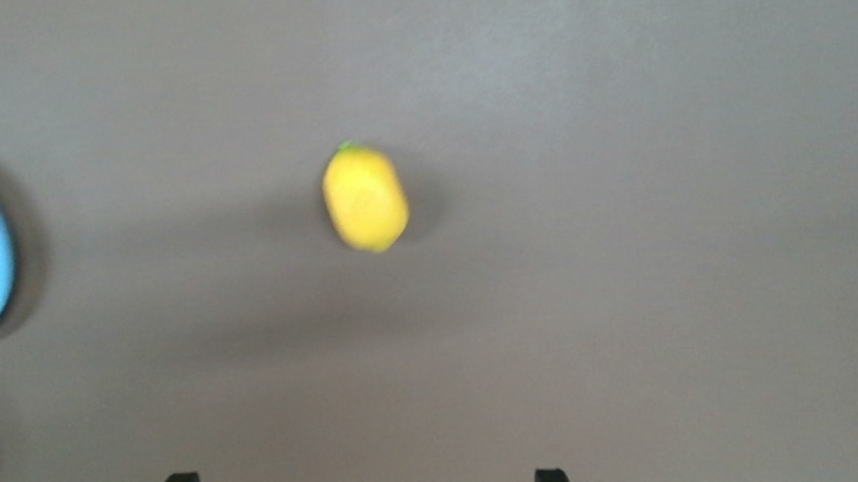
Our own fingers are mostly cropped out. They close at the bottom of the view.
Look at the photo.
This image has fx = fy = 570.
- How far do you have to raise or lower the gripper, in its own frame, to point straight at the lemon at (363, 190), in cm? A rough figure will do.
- 9 cm up
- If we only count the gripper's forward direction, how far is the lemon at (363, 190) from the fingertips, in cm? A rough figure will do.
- around 29 cm
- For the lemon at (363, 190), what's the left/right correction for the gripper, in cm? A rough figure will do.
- 2 cm to the left
